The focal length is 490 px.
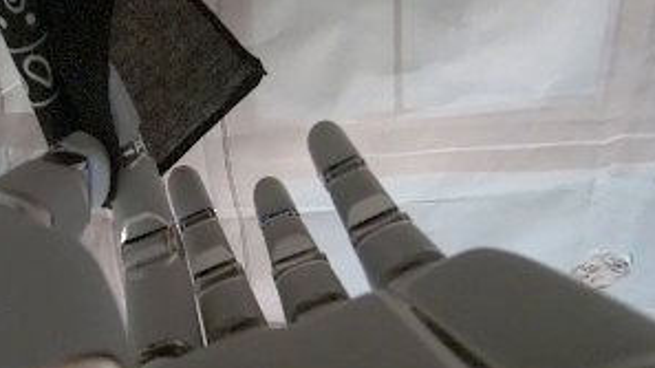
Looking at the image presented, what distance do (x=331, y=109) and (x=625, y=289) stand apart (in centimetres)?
17.9

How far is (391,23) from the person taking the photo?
0.852 feet

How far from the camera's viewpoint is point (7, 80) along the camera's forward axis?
1.267ft

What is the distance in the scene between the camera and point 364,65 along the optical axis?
10.55 inches

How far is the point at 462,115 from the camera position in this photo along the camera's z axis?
0.273 meters

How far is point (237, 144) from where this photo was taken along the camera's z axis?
0.303 meters

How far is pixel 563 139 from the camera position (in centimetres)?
27.4

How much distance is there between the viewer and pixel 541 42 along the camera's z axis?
0.826ft

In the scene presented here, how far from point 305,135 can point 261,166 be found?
0.034 m

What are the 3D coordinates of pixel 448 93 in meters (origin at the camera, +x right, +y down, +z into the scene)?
(0.053, -0.039, 0.267)

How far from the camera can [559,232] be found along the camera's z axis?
0.994ft

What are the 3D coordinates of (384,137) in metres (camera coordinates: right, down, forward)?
(0.026, -0.022, 0.283)

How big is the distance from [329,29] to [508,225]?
5.36 inches

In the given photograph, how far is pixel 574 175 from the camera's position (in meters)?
0.284

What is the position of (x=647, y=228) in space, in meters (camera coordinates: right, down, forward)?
(0.147, 0.021, 0.297)

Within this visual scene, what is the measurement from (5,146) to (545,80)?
416mm
